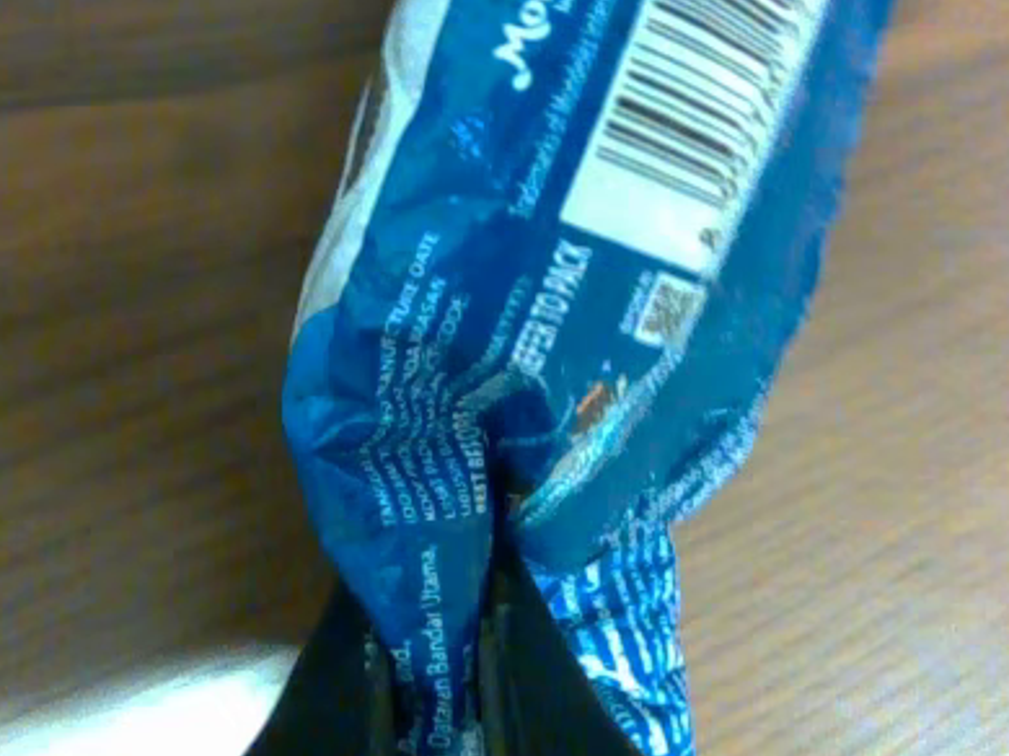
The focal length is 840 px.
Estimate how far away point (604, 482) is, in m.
0.08
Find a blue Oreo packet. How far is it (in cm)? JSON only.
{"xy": [562, 275], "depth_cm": 7.3}
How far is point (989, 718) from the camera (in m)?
0.15
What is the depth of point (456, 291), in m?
0.07
